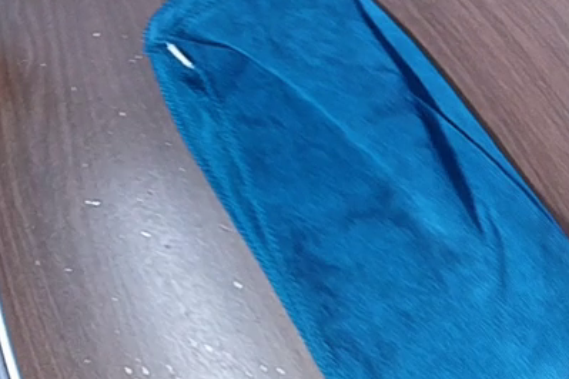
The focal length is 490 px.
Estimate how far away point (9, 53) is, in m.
0.387
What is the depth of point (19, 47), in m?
0.385
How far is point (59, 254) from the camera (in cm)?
30.6
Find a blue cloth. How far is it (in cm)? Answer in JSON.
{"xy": [429, 282], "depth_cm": 23.2}
